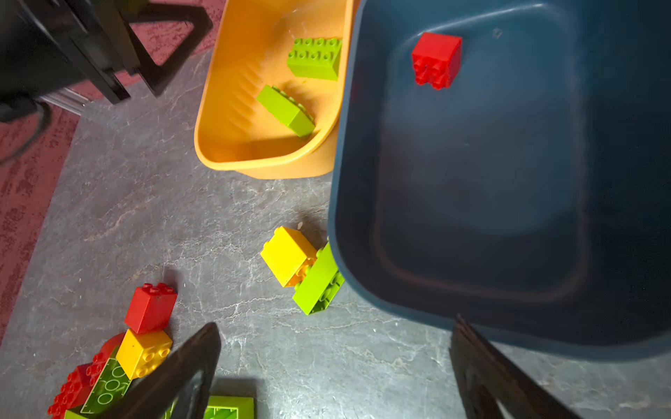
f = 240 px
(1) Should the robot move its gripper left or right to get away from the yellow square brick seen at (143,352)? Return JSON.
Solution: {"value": "right"}
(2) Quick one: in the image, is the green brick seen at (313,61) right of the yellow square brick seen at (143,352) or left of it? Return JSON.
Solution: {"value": "right"}
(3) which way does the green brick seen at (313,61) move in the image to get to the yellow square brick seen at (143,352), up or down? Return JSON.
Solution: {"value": "down"}
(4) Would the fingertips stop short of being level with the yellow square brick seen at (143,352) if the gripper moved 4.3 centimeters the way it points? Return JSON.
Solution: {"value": true}
